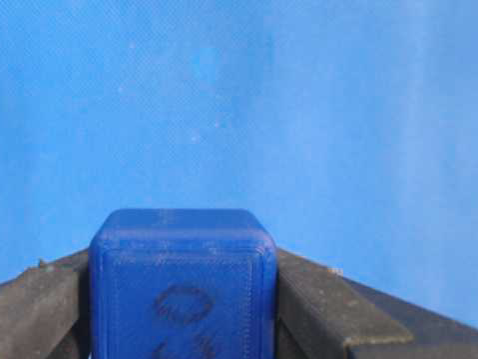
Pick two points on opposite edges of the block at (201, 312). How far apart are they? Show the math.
Actual size ≈ 3.7 cm
Edge pixels: (91, 312), (274, 312)
Size in pixels = 274 - 91 = 183 px
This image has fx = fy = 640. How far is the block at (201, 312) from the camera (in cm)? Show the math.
Depth = focal length × actual size / size in pixels = 640 × 3.7 / 183 = 12.9 cm
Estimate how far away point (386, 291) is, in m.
0.27
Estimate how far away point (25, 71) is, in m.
0.24
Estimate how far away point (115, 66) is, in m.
0.24
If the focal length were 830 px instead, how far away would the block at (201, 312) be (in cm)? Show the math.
Depth = focal length × actual size / size in pixels = 830 × 3.7 / 183 = 16.8 cm
